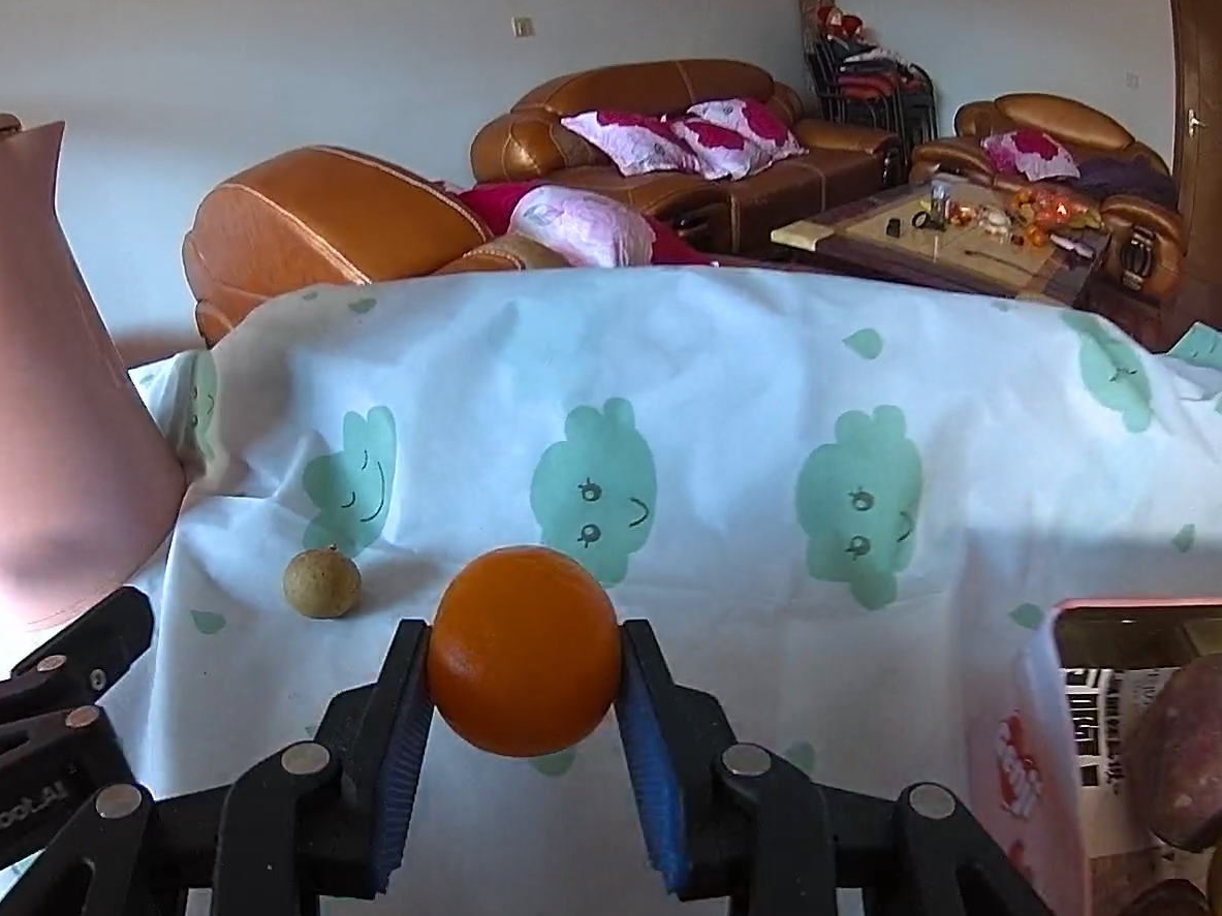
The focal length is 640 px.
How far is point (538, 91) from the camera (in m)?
2.346
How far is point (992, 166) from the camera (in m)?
2.215
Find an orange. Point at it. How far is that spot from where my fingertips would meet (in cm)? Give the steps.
Where the fingertips would meet: at (524, 650), depth ≈ 12.9 cm
Orange: at (525, 637), depth ≈ 10.3 cm
Ahead = object depth - fingertip depth = 10.3 - 12.9 = -2.6 cm
Right of the fingertips ≈ 0.0 cm
Down from the fingertips ≈ -1.0 cm
Total distance = √(ahead² + right² + down²) = √((-2.6)² + 0.0² + (-1.0)²) = 2.8 cm
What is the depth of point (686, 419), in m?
0.214
